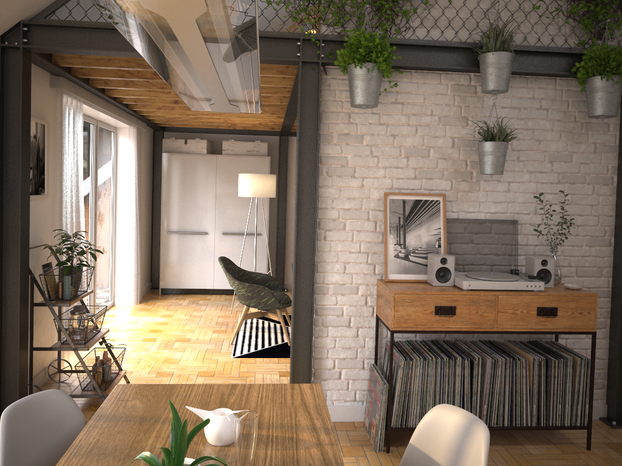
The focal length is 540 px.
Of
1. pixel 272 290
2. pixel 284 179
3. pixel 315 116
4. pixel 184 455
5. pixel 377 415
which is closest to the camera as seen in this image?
pixel 184 455

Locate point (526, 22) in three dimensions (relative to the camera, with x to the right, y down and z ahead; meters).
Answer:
(1.45, -1.26, 3.61)

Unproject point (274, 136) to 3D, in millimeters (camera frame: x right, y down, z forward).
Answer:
(-559, -1127, 8193)

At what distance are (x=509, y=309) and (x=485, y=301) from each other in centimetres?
16

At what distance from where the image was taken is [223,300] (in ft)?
24.2

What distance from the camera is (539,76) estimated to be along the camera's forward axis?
3621mm

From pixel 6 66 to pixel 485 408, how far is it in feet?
11.7

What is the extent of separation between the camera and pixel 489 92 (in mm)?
3451

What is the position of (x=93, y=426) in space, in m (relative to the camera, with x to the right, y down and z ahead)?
(-0.70, 0.69, 1.72)

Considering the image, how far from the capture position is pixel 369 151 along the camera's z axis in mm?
3551

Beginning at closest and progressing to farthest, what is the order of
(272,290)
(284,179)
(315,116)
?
(315,116), (272,290), (284,179)

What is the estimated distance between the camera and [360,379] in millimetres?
3606

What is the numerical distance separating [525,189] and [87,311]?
11.0 feet

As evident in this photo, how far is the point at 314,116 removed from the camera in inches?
137

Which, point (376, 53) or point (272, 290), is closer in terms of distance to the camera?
point (376, 53)

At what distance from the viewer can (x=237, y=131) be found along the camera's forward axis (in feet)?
26.4

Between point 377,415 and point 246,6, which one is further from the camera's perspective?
point 377,415

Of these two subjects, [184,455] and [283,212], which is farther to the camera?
[283,212]

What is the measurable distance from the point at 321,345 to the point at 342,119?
4.93ft

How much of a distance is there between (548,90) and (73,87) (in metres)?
3.60

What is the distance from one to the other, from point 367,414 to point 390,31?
98.3 inches

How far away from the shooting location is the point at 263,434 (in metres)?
1.71

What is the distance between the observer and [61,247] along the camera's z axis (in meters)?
4.26
